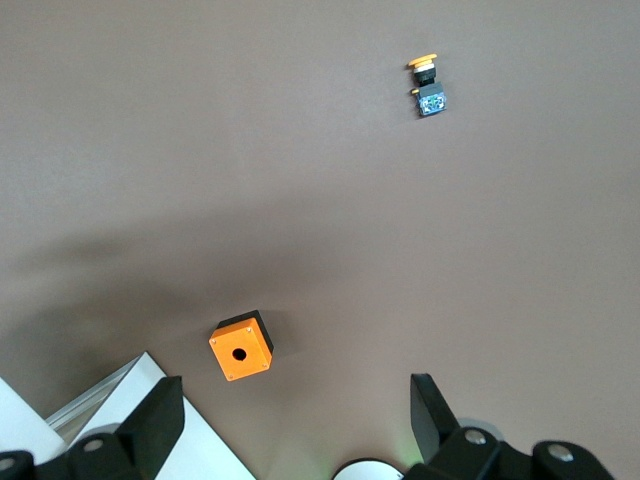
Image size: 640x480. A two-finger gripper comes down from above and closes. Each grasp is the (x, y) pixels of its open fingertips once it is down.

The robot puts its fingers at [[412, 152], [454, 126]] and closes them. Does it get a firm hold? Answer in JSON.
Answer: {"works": false, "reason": "misses"}

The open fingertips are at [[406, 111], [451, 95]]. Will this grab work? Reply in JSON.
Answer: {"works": true}

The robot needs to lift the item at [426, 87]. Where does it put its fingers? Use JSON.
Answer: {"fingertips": [[405, 94], [444, 83]]}

